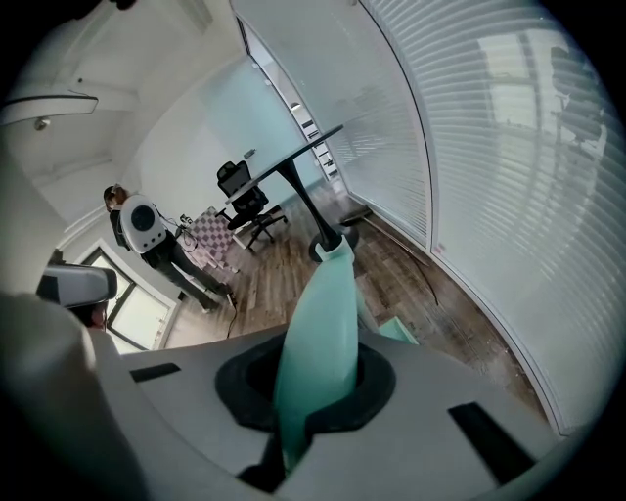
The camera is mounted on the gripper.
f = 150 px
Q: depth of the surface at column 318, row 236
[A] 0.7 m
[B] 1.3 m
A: B
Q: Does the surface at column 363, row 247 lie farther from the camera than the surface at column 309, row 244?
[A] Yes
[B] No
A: B
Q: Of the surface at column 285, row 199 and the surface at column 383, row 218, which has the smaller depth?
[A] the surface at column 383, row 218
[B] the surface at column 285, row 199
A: A
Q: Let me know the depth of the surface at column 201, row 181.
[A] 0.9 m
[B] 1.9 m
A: B
